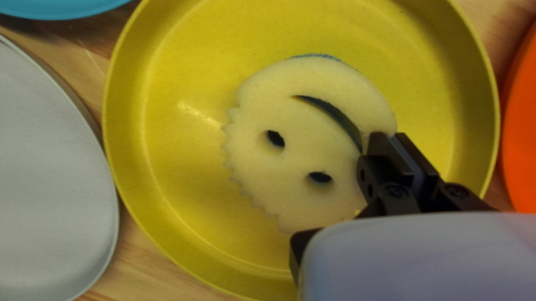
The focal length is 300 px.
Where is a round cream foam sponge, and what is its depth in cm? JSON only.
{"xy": [301, 133], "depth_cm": 16.2}
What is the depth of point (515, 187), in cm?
19.4
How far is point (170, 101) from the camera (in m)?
0.21
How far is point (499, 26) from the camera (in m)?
0.18
